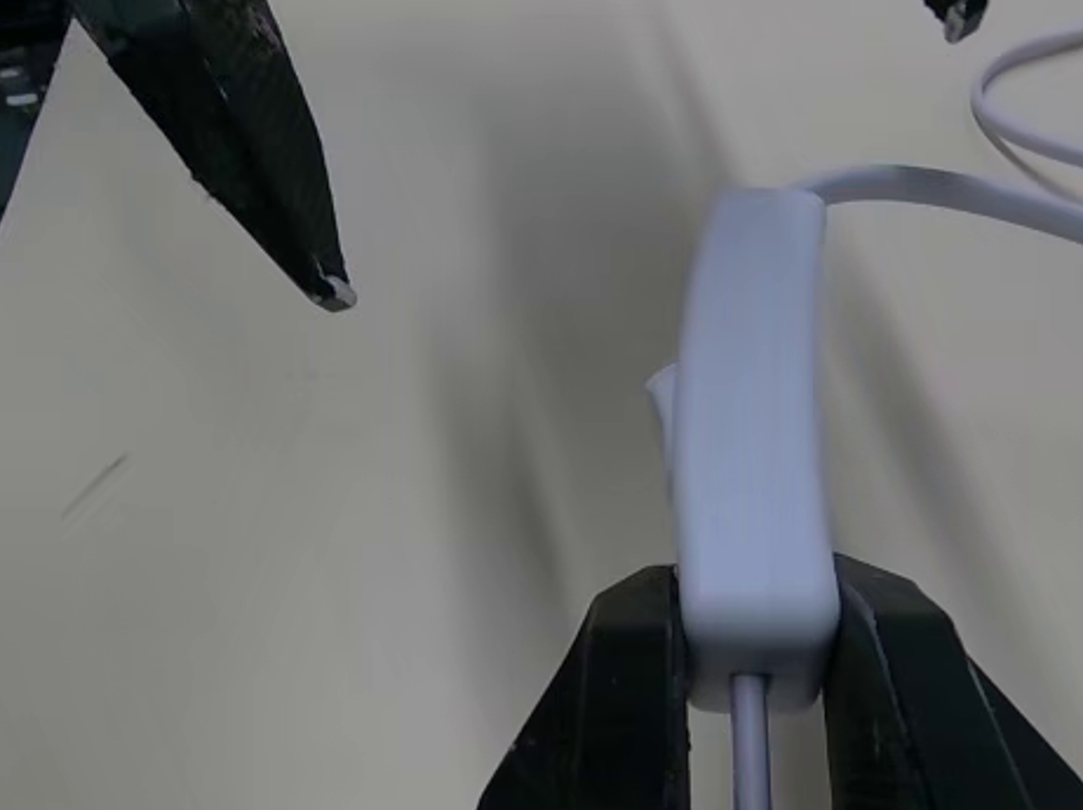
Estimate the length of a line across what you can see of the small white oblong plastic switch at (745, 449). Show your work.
Physical span ≈ 1.4 cm
Edge pixels: (670, 452), (818, 448)
Span in pixels = √((818 - 670)² + (452 - 448)²) = 148 px
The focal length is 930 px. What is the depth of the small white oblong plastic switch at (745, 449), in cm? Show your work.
Depth = focal length × physical span / span in pixels = 930 × 1.4 / 148 = 8.8 cm
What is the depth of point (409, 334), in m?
0.215
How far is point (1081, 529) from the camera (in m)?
0.191
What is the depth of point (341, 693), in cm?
16.9
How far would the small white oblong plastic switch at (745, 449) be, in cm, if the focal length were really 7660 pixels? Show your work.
Depth = focal length × physical span / span in pixels = 7660 × 1.4 / 148 = 72.5 cm
